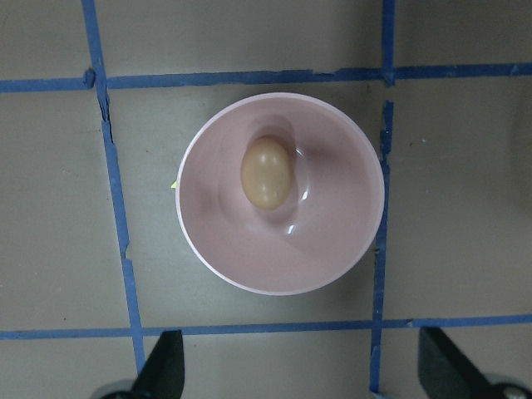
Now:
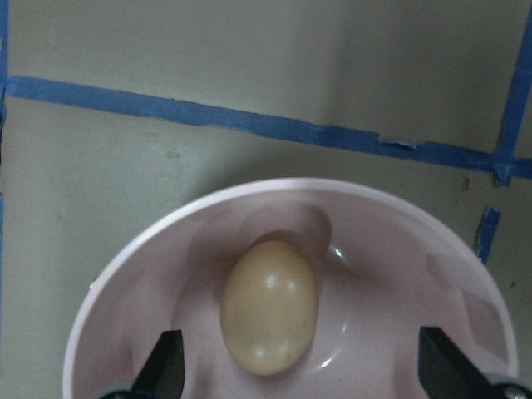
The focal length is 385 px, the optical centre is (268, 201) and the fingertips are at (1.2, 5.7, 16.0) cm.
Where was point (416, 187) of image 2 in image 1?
[339, 96]
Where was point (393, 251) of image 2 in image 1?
[324, 131]
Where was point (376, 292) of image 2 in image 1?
[326, 159]
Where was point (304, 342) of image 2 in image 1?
[286, 187]
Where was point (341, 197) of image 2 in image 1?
[289, 103]
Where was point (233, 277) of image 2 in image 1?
[244, 161]
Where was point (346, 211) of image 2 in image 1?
[296, 114]
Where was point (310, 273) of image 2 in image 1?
[284, 150]
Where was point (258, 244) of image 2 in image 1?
[254, 143]
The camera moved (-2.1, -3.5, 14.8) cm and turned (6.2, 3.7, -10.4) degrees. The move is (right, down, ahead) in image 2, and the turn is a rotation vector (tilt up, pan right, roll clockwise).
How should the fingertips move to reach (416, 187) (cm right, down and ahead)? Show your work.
Match in image 1: (339, 96)
Lens distortion: small
Corrected for the turn = (339, 96) rotated by (-6.2, -3.7, 10.4) degrees = (326, 152)
Shift in x = 326 − 416 = -90 px
Pixels from centre = 326 − 268 = 58 px
Depth = (focal length × move right − pixels from centre × move ahead) / shift = (385 × (-2.1) − 58 × 14.8) / (-90) = (-808.5 − 858.4) / (-90) = -1666.9 / (-90) = 18.5 cm
Right of the camera = (x − centre x) × depth / focal length = (416 − 268) × 18.5 / 385 = 7.1 cm
Down from the camera = (y − centre y) × depth / focal length = (187 − 201) × 18.5 / 385 = -0.7 cm
From the fingertips = (right, down, depth) − fingertips = (7.1, -0.7, 18.5) − (1.2, 5.7, 16.0) = (5.9, -6.4, 2.5) cm
Between the fingers? no
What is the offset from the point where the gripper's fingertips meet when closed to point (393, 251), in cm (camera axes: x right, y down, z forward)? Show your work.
Match in image 1: (324, 131)
Lens distortion: small
Corrected for the turn = (324, 131) rotated by (-6.2, -3.7, 10.4) degrees = (306, 182)
Shift in x = 306 − 393 = -87 px
Pixels from centre = 306 − 268 = 38 px
Depth = (focal length × move right − pixels from centre × move ahead) / shift = (385 × (-2.1) − 38 × 14.8) / (-87) = (-808.5 − 562.4) / (-87) = -1370.9 / (-87) = 15.8 cm
Right of the camera = (x − centre x) × depth / focal length = (393 − 268) × 15.8 / 385 = 5.1 cm
Down from the camera = (y − centre y) × depth / focal length = (251 − 201) × 15.8 / 385 = 2.1 cm
From the fingertips = (right, down, depth) − fingertips = (5.1, 2.1, 15.8) − (1.2, 5.7, 16.0) = (3.9, -3.6, -0.2) cm
Between the fingers? no
